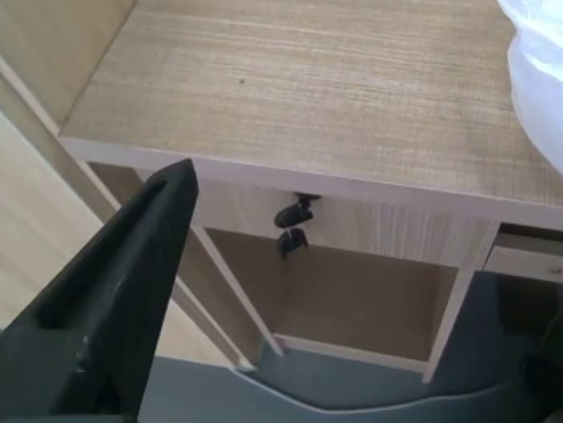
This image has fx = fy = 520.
The camera is separated from the spot at (228,26) by 37.1cm.
distance from the spot at (477,139) to the spot at (412,141) is roughly 3.9cm
Along the camera's viewing axis, the spot at (389,315) is 77.6cm out.
The spot at (507,185) sits 28.0cm from the camera.
As the crow flies, the spot at (228,26) to the spot at (248,154) is 11.5cm.
From the spot at (389,315) to the spot at (507,185) it is 52.6cm.
The distance between the lens and the spot at (477,139) is 29.8cm.
Relative to the camera, the spot at (412,141) sits at a depth of 30.3cm.
